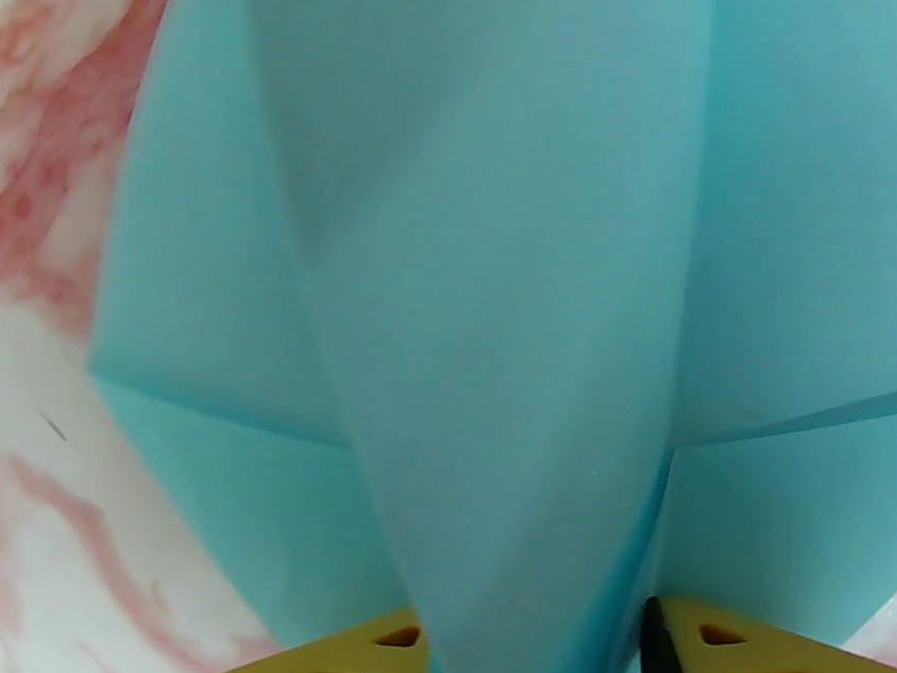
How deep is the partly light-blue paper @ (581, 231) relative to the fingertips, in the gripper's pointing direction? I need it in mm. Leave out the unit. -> 10
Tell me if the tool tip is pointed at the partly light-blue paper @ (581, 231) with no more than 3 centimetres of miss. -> no
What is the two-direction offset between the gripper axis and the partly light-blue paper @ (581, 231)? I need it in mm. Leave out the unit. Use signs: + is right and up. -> (9, 51)
